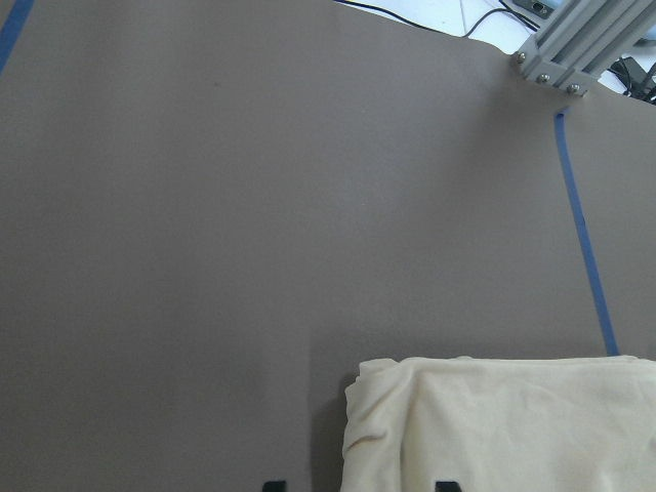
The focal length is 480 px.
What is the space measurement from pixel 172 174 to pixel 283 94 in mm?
100

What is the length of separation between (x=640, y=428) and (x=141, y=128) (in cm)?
35.2

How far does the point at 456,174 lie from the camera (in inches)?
13.46

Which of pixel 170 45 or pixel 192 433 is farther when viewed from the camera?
pixel 170 45

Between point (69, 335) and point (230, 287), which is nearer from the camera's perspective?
point (69, 335)

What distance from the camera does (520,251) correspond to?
32.9cm

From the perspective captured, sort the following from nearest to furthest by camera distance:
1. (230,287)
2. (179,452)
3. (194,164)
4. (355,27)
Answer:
(179,452) < (230,287) < (194,164) < (355,27)

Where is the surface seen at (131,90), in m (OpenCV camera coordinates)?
(-0.118, -0.095, 0.285)

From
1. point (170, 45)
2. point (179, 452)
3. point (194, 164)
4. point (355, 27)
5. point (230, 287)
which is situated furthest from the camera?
point (355, 27)

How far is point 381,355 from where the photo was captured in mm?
262

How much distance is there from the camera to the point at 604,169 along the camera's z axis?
400 millimetres

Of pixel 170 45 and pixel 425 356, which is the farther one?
pixel 170 45

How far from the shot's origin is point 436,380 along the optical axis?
10.23 inches

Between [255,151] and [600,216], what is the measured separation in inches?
10.67

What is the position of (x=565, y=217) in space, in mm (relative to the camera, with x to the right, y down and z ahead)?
(178, -23, 359)

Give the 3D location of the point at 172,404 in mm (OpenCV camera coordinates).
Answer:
(-71, 71, 218)

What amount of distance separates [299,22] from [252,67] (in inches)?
2.61

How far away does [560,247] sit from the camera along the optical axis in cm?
34.3

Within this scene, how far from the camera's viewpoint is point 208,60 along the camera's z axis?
1.030ft

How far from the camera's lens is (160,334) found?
0.23 m

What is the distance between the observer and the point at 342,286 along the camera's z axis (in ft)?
0.90

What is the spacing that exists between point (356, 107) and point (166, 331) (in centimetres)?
20.3

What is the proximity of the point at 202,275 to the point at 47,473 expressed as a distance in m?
0.11
